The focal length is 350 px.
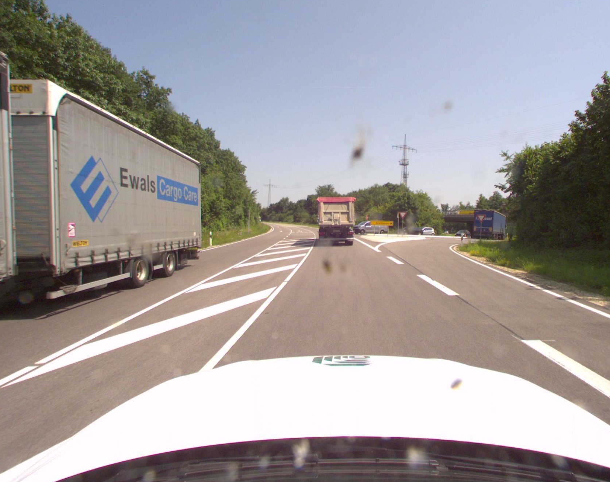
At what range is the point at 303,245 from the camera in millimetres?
25521

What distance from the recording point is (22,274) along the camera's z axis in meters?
5.77

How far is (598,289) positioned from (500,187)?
71.4 feet

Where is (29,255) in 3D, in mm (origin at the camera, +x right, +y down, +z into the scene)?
(-4113, 195, 5776)

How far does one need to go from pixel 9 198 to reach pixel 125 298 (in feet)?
10.0

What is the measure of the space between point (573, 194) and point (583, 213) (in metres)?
1.91

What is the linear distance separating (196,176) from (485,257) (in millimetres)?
13862

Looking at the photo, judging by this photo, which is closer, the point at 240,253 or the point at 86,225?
the point at 86,225

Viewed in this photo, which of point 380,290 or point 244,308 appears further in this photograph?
point 380,290

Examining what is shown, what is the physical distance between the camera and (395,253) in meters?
18.4

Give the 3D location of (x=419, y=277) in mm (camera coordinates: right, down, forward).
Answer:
(3283, 1014, 9822)

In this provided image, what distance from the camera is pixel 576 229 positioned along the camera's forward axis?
15.5 m

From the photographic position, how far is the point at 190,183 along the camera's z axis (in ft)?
42.8

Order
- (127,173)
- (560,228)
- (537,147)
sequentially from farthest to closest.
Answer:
(537,147) > (560,228) > (127,173)

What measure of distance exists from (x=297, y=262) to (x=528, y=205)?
1814cm

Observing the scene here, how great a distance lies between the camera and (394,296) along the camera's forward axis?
7372 millimetres

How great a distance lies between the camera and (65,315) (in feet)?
22.0

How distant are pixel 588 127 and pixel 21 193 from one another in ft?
63.6

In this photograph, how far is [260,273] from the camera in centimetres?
1122

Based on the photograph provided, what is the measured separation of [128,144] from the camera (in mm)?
8714

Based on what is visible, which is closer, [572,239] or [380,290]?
[380,290]

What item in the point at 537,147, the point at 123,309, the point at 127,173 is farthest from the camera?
the point at 537,147

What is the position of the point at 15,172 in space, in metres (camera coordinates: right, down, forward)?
(-4.19, -1.00, 5.55)
